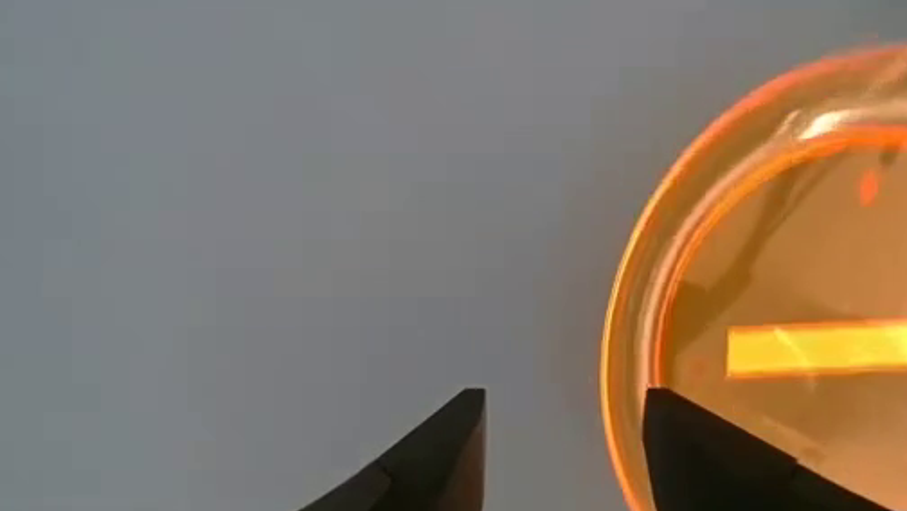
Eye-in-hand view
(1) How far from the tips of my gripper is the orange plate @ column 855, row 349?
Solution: Approximately 0.10 m.
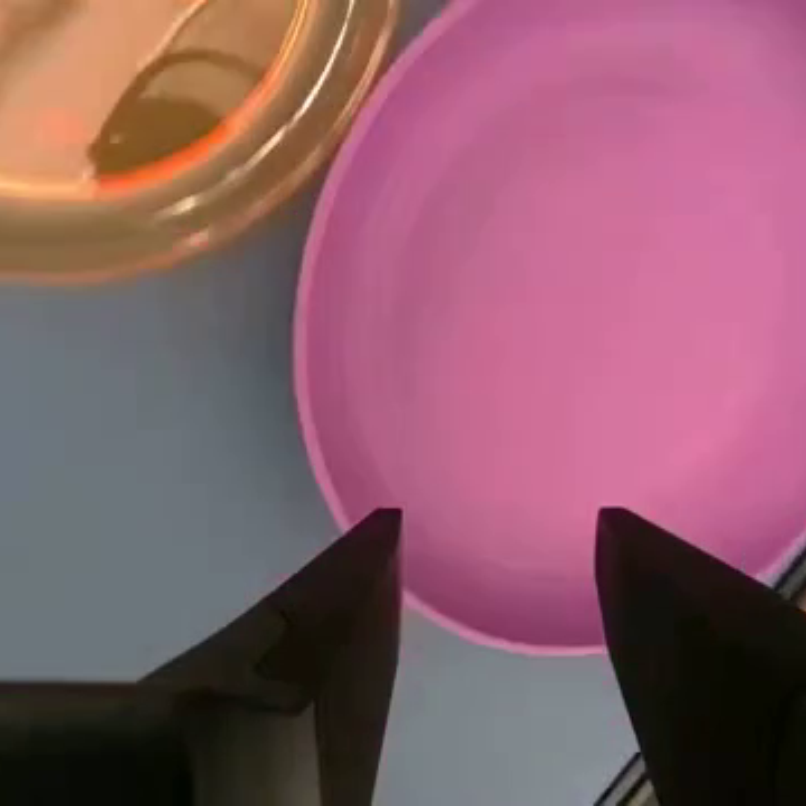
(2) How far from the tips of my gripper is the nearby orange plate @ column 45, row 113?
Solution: Approximately 0.13 m.
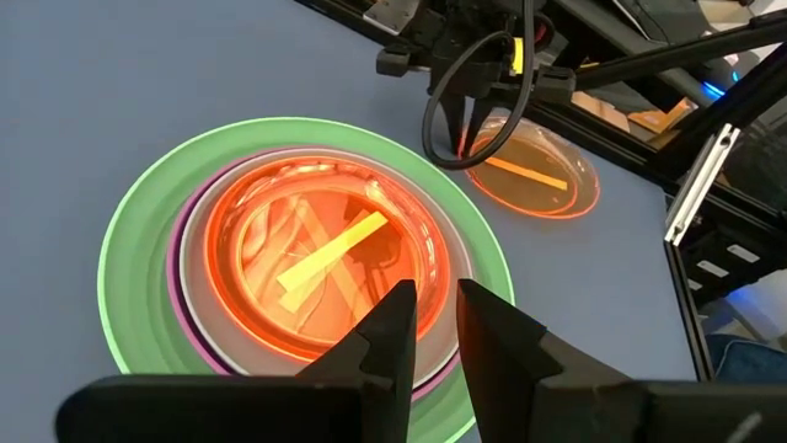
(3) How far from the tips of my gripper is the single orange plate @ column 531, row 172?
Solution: Approximately 0.38 m.
